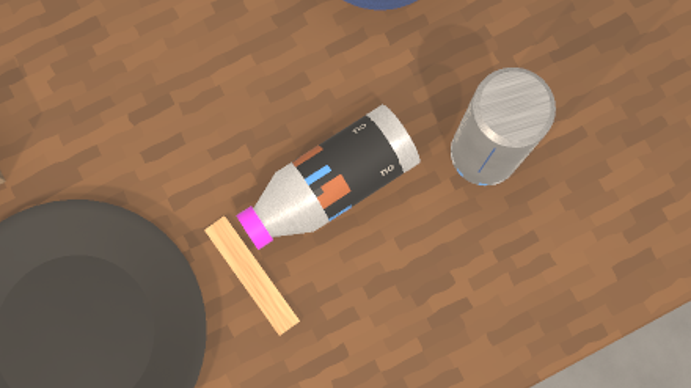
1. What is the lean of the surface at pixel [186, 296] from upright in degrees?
71
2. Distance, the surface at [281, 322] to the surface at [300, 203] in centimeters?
10
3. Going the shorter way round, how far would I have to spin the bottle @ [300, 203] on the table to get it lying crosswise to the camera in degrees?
33
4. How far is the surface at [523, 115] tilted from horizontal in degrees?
0
